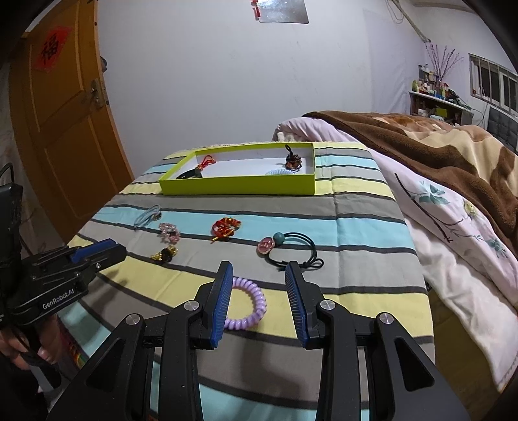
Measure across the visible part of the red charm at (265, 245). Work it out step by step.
True span ≈ 2.1 cm
Endpoints: (258, 252), (272, 239)
Apparent span = √((272 − 258)² + (252 − 239)²) = 19 px
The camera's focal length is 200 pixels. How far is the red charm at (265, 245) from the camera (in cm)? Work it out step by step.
Distance = focal length × true span / apparent span = 200 × 2.1 / 19 = 22.1 cm
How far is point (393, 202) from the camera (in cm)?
24.2
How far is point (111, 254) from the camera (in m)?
0.15
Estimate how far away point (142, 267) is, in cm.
21.6
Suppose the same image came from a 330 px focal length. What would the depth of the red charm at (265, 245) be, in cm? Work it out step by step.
Distance = focal length × true span / apparent span = 330 × 2.1 / 19 = 36.5 cm
